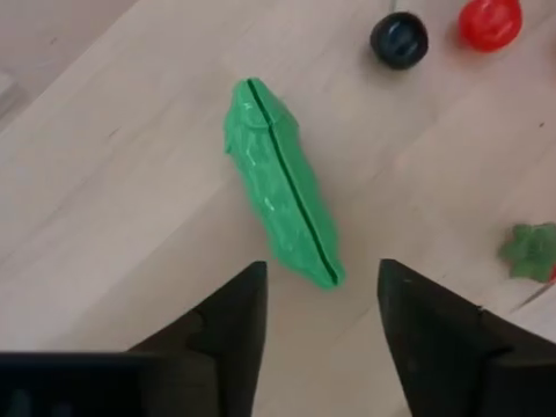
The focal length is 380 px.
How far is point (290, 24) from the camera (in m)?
0.176
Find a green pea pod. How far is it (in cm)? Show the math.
Position in the image: (282, 184)
Edges: (236, 84), (330, 289)
Span in the image = √((330 − 236)² + (289 − 84)²) = 226 px
Real span ≈ 9.4 cm
Distance = focal length × real span / span in the image = 380 × 9.4 / 226 = 15.8 cm
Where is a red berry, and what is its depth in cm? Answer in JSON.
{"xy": [489, 21], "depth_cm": 16.0}
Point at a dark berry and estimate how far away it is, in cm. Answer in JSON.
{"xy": [399, 37], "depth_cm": 15.9}
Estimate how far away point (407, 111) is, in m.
0.179
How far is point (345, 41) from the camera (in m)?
0.177
